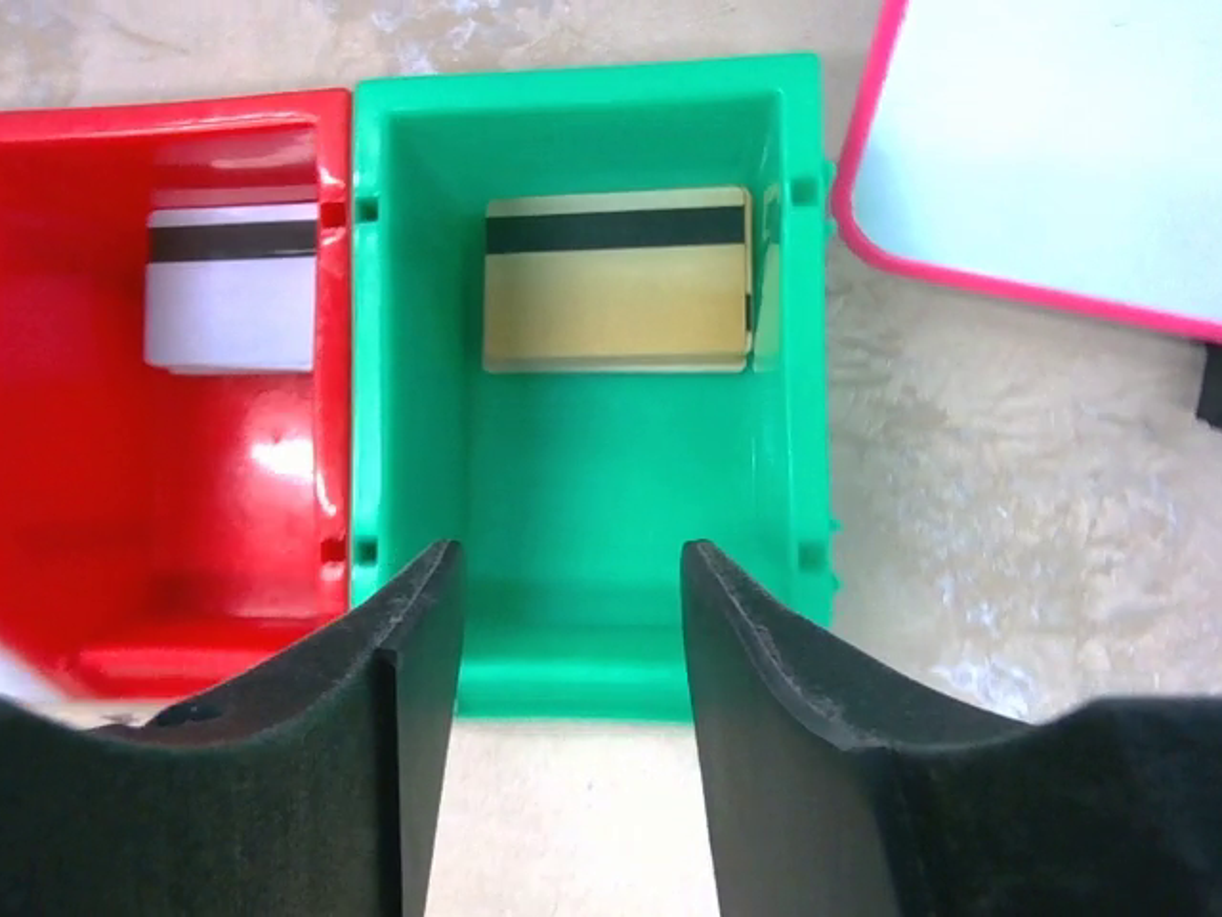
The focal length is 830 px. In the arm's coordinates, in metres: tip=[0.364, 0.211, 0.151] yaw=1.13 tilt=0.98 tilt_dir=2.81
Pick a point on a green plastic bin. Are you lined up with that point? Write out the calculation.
Green plastic bin: pixel (573, 469)
Going straight down, the gripper lands at: (638, 546)
Gap right in the image ≈ -0.021 m
Gap up in the image ≈ 0.026 m
Image right, in the arm's axes = (cos(yaw), sin(yaw)) = (cos(1.13), sin(1.13)) = (0.427, 0.904)
Image up, in the arm's axes = (-sin(yaw), cos(yaw)) = (-0.904, 0.427)
Move = gap right · image right + gap up · image up = -0.021 · (0.427, 0.904) + 0.026 · (-0.904, 0.427) = (-0.032, -0.008) m
Target = tip + move = (0.364, 0.211) + (-0.032, -0.008) = (0.332, 0.203) m
Length of the move = √((-0.032)² + (-0.008)²) = 0.033 m
Lined up (within 0.02 m)? 0.033 ≥ 0.02, so no
